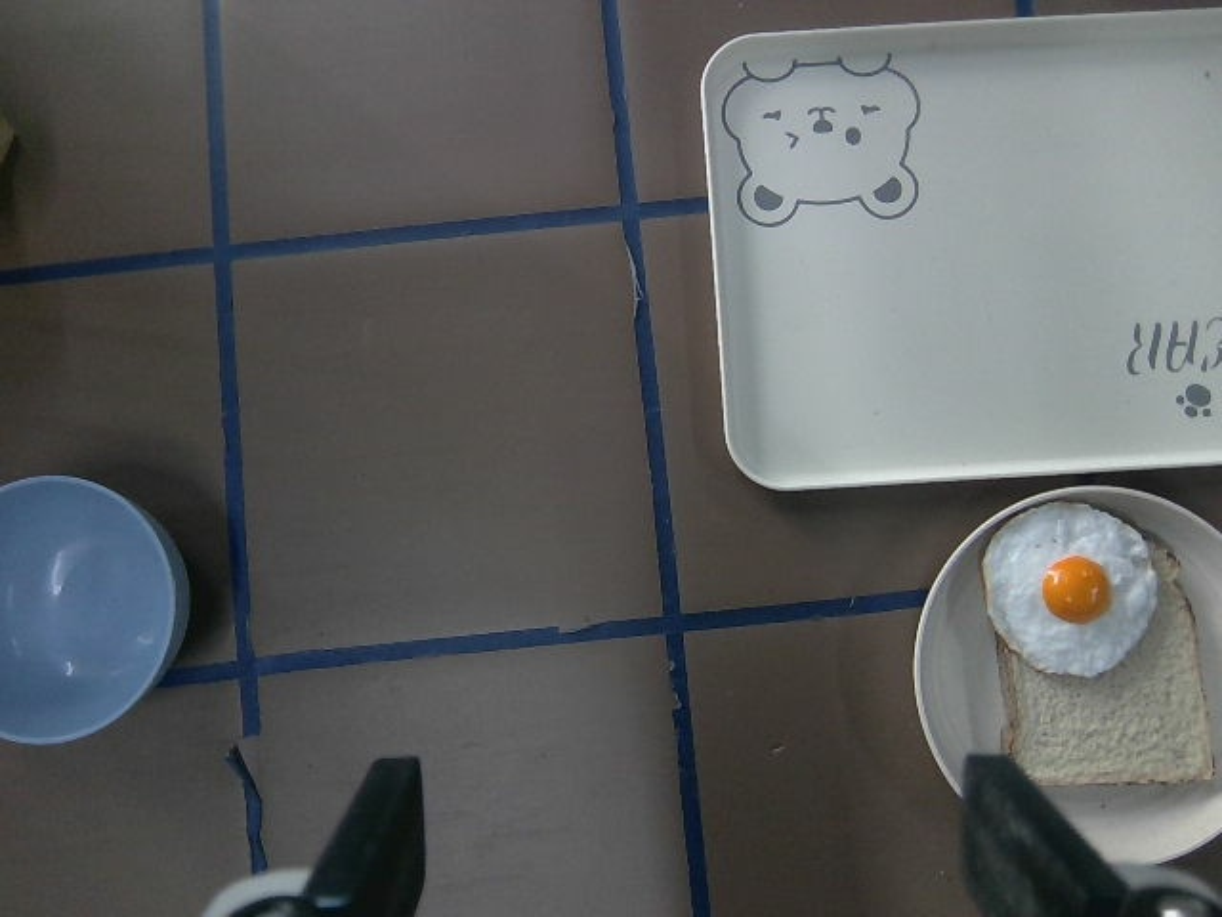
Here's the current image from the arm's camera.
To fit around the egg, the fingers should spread 4 in.
